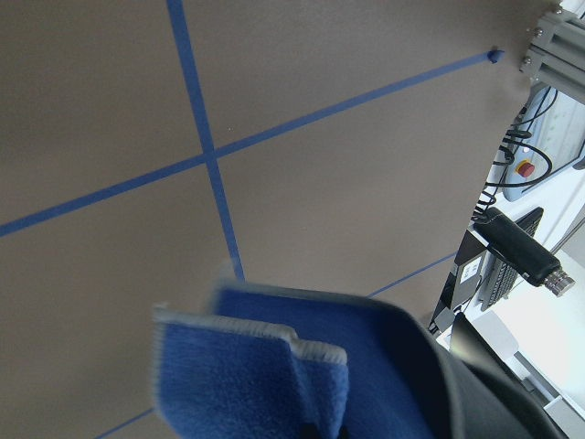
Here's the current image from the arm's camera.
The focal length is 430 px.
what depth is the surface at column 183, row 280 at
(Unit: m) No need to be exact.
0.46 m from the camera.
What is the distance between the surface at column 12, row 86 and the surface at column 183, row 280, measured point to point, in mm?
Around 251 mm.
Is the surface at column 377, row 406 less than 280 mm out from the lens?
Yes.
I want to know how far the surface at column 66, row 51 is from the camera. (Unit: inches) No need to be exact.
Maybe 10 in.
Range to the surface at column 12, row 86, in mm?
It's roughly 258 mm from the lens.
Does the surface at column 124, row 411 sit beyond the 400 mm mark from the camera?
Yes.
